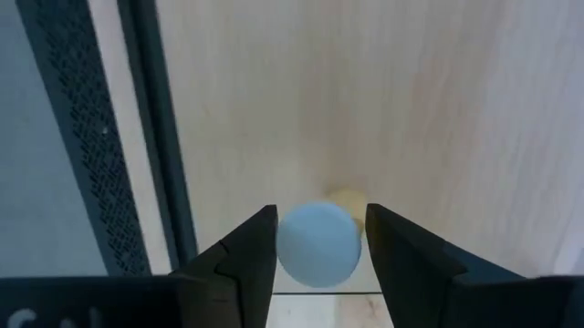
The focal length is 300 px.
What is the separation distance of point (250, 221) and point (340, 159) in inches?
2.72

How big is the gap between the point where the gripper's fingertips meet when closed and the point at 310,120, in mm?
50

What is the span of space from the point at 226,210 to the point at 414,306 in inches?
4.17

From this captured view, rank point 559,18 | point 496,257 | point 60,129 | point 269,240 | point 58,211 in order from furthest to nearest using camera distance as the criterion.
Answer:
point 58,211 > point 60,129 > point 496,257 > point 559,18 > point 269,240

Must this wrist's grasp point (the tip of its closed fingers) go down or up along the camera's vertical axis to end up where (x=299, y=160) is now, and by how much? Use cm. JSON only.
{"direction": "up", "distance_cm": 2.2}

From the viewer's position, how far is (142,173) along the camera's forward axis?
180mm

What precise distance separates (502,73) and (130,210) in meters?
0.564

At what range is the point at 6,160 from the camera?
113.0 cm

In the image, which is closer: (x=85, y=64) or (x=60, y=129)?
(x=85, y=64)

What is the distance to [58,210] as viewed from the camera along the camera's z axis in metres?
1.205

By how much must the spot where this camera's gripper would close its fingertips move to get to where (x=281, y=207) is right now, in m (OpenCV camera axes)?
(-0.017, 0.002, 0.044)

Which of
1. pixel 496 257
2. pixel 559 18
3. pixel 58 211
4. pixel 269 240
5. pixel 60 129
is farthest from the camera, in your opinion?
pixel 58 211

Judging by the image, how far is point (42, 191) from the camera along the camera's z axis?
3.853ft

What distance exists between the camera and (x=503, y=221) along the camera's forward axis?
0.498 ft

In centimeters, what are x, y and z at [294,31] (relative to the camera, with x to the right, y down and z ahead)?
(0.0, -5.8, 12.5)

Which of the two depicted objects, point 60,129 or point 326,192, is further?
point 60,129

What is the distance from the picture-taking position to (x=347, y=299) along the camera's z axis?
22.7 centimetres

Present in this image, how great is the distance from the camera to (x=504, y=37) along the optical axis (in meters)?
0.124

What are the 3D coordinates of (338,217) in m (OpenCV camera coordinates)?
(0.014, 0.016, 0.092)

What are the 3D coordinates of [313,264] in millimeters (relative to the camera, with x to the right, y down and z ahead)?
(6, 31, 92)

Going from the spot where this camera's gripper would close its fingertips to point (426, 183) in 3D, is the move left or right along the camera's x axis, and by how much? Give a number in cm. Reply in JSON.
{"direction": "right", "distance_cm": 5.6}

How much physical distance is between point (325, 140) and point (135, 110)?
0.109m

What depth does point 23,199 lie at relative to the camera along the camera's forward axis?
1.188 m

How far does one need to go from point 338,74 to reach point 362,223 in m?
0.073

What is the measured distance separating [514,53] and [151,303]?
158mm

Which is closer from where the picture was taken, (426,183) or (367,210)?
(367,210)

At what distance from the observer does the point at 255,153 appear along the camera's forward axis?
0.144 meters
